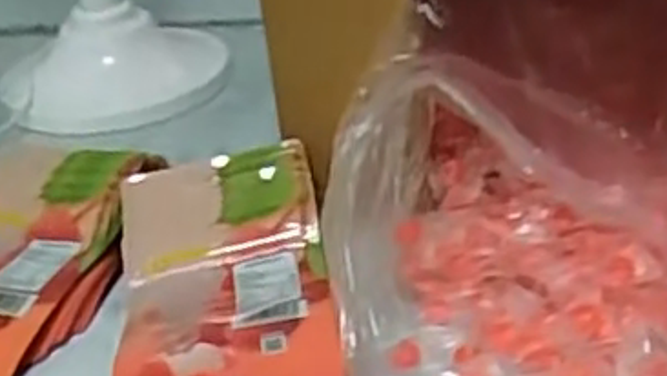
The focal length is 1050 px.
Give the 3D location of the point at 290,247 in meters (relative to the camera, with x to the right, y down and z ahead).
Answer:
(-0.033, 0.047, 0.820)

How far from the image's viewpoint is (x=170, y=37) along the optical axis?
4.028 feet

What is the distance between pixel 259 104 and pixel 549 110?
1.790ft

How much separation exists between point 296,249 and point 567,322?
21.6 centimetres

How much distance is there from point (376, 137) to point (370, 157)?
1.8 centimetres

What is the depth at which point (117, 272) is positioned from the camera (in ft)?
2.75

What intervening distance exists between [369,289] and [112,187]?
25.2cm

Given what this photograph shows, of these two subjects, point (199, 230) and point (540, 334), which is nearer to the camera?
point (540, 334)

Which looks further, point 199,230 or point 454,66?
point 199,230

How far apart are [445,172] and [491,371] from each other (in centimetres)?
17.8

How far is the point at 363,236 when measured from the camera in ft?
2.48

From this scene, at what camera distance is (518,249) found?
0.77 metres

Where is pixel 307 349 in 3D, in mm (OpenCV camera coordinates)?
(-18, 113, 729)

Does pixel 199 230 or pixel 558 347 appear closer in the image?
pixel 558 347

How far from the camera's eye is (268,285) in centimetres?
80.0

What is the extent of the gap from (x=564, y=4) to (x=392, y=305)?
0.26 metres

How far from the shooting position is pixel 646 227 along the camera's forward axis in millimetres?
750

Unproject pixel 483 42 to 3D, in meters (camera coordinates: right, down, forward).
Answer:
(0.105, -0.101, 0.735)

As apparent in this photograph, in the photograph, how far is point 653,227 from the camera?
750 mm

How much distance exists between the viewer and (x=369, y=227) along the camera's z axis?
75.2 centimetres

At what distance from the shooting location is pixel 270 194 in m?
0.84
